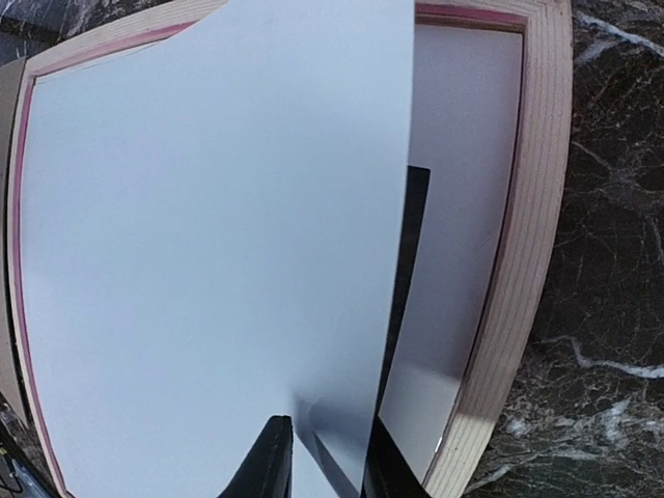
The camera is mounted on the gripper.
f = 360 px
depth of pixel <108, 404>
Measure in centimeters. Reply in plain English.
Measured from the camera, pixel <108, 404> is 18.9 cm away.

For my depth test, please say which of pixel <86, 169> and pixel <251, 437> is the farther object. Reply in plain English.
Between pixel <86, 169> and pixel <251, 437>, the more distant from the lens is pixel <86, 169>.

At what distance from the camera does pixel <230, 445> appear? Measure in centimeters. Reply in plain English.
Pixel <230, 445> appears at a camera distance of 15.0 cm.

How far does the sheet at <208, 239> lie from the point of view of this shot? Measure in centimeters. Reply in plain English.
As far as I can tell, the sheet at <208, 239> is 13.9 cm from the camera.

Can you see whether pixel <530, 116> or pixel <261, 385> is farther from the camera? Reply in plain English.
Between pixel <530, 116> and pixel <261, 385>, the one lying at greater depth is pixel <261, 385>.

